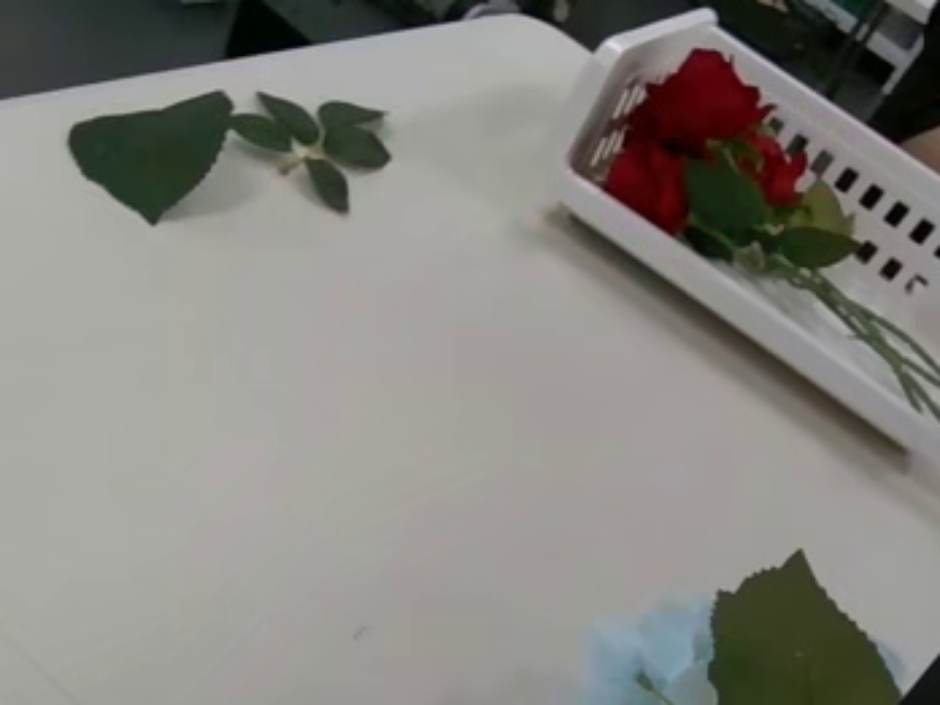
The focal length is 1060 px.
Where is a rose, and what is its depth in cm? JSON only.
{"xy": [646, 179], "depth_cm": 72.5}
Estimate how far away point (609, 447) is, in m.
0.579
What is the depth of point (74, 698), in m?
0.341
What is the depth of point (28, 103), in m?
0.571
